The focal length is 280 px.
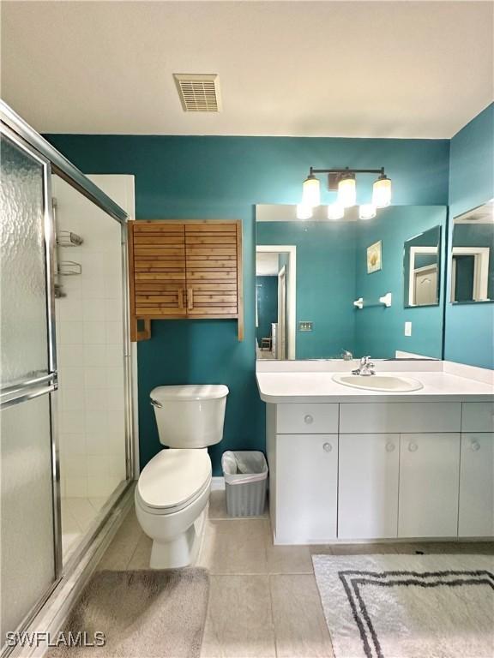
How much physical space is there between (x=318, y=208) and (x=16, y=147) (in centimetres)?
153

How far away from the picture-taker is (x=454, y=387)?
149cm

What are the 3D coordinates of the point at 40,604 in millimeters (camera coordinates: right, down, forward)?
(-792, 1059, 1075)

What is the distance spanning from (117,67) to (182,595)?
7.86 feet

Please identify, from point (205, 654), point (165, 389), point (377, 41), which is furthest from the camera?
point (165, 389)

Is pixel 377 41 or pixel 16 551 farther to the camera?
pixel 377 41

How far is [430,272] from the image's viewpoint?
1.85 m

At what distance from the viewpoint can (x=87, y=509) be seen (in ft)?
5.77

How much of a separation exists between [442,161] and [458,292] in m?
0.89

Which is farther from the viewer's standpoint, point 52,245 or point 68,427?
point 68,427

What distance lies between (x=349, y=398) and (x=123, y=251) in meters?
1.65

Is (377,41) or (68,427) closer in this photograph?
(377,41)

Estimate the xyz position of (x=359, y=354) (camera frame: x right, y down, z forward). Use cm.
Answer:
(75, 17, 187)

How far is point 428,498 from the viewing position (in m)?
1.41

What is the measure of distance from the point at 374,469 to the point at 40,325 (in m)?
1.65

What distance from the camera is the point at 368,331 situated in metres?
1.87

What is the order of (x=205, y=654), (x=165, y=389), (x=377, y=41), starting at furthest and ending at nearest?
1. (x=165, y=389)
2. (x=377, y=41)
3. (x=205, y=654)

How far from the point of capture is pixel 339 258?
1.82 metres

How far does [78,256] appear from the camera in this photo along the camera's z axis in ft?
6.03

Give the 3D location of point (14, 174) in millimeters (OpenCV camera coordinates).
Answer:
(-850, -565, 1021)

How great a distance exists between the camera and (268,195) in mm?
1833

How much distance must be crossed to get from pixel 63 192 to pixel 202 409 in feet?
5.40

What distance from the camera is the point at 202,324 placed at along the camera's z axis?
187 centimetres
